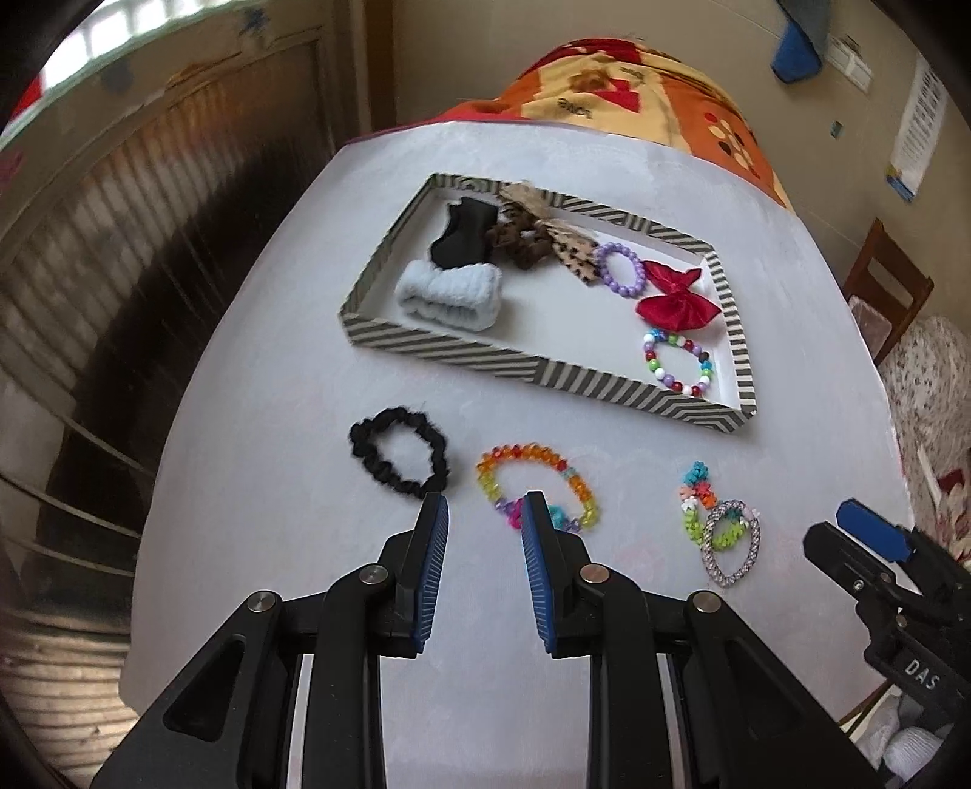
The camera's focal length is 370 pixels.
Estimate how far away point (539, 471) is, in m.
0.245
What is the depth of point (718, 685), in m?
0.043
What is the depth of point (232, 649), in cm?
5.1
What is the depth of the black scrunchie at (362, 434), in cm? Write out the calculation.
Actual size ≈ 5.1 cm
Edges: (374, 478), (434, 427)
Size in pixels = sqrt((434 - 374)^2 + (478 - 427)^2) = 79 px
Distance from the camera = focal length * actual size / size in pixels = 370 * 5.1 / 79 = 23.9 cm
